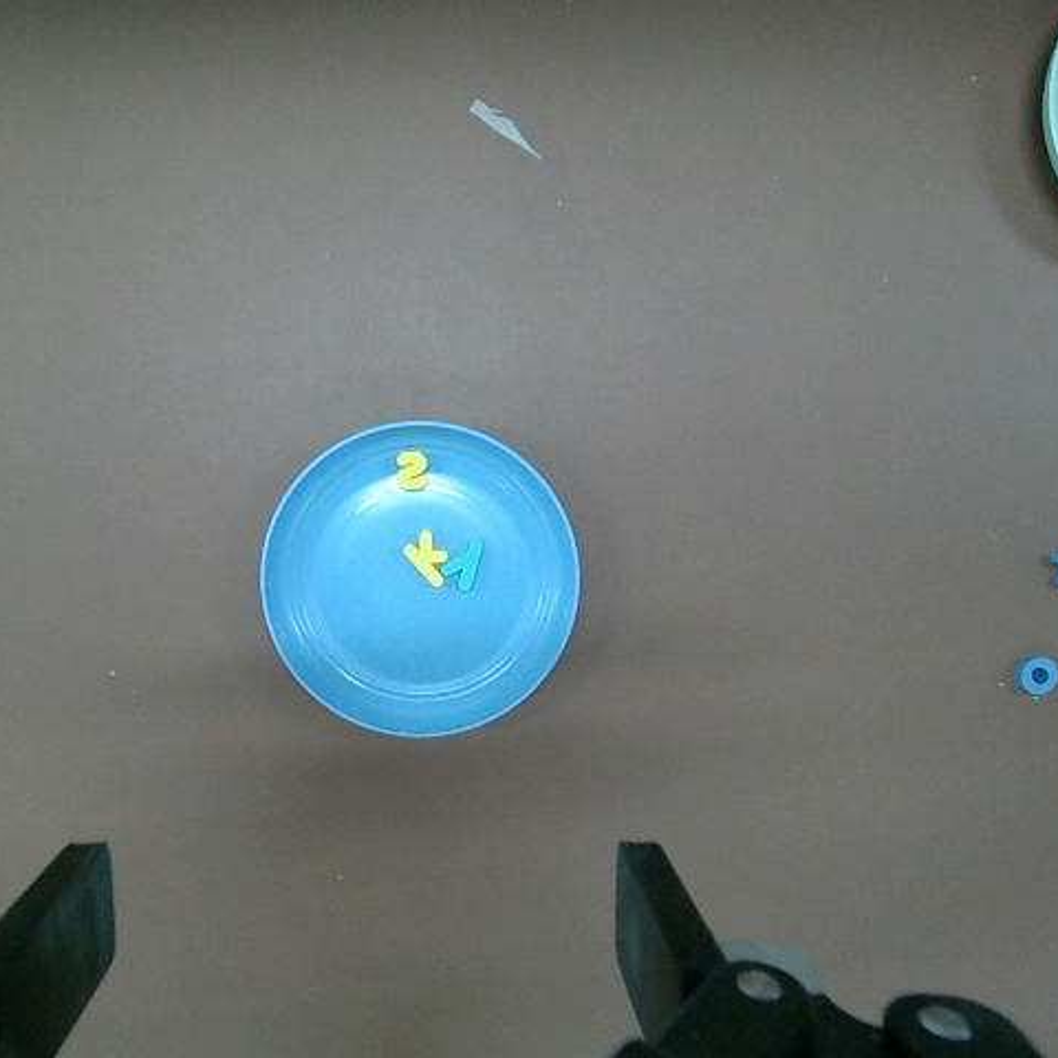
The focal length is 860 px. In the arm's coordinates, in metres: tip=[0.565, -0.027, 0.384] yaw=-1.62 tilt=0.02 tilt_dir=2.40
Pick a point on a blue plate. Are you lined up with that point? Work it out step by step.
Blue plate: pixel (422, 567)
Where the gripper would land: (414, 573)
Error right in the picture ~ 0.005 m
Error up in the picture ~ 0.004 m
Picture right, in the arm's axes = (cos(yaw), sin(yaw)) = (cos(-1.62), sin(-1.62)) = (-0.049, -0.999)
Picture up, in the arm's axes = (-sin(yaw), cos(yaw)) = (0.999, -0.049)
Move = error right * picture right + error up * picture up = 0.005 * (-0.049, -0.999) + 0.004 * (0.999, -0.049) = (0.004, -0.005) m
New position = tip + move = (0.565, -0.027) + (0.004, -0.005) = (0.569, -0.032) m
Distance to move = sqrt(0.004**2 + (-0.005)**2) = 0.006 m
Lined up (within 0.02 m)? 0.006 < 0.02, so yes
